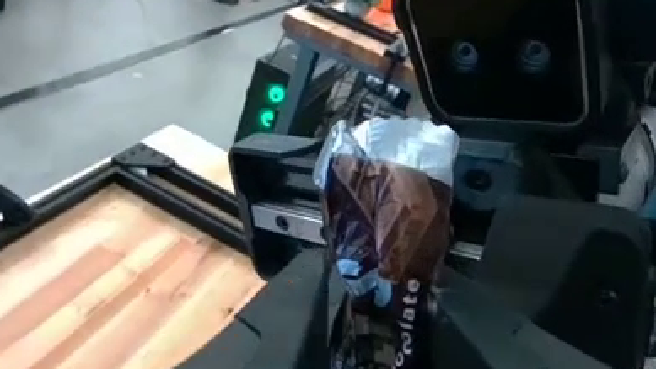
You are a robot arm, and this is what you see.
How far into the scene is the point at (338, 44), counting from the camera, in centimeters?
About 164.2 cm from the camera.
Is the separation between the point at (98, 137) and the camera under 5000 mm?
Yes
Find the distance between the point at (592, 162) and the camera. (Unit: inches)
It's roughly 5.5 in from the lens.
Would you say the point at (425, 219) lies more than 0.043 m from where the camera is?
Yes
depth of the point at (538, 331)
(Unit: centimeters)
7.2 cm from the camera.
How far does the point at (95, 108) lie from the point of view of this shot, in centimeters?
254.7 cm, roughly.
